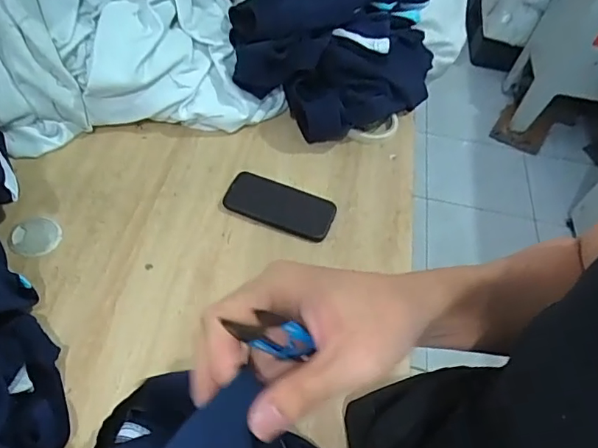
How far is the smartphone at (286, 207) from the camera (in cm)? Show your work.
Opposite edges: (228, 188), (331, 225)
True span across the view: about 15.8 cm
Span in pixels = sqrt((331 - 228)^2 + (225 - 188)^2) = 109 px
Focal length: about 500 px
Distance from the camera = focal length * true span / span in pixels = 500 * 15.8 / 109 = 72.5 cm
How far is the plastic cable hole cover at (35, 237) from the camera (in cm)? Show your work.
Opposite edges: (9, 237), (62, 237)
True span across the view: about 7.1 cm
Span in pixels = 62 - 9 = 53 px
Distance from the camera = focal length * true span / span in pixels = 500 * 7.1 / 53 = 67.0 cm
